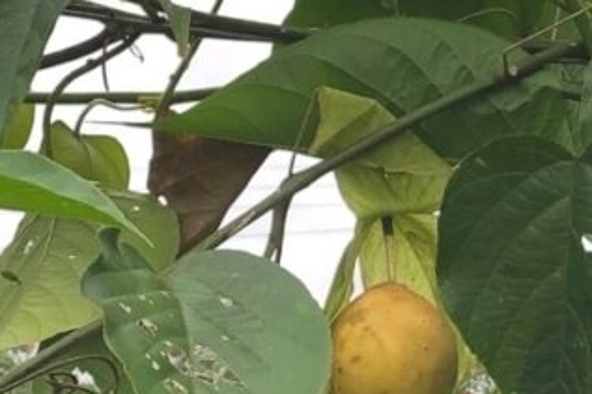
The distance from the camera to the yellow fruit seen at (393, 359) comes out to 117 cm.
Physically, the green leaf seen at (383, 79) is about 18 cm in length.
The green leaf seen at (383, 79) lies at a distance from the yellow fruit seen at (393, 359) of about 13 cm.
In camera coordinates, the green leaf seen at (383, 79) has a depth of 118 cm.
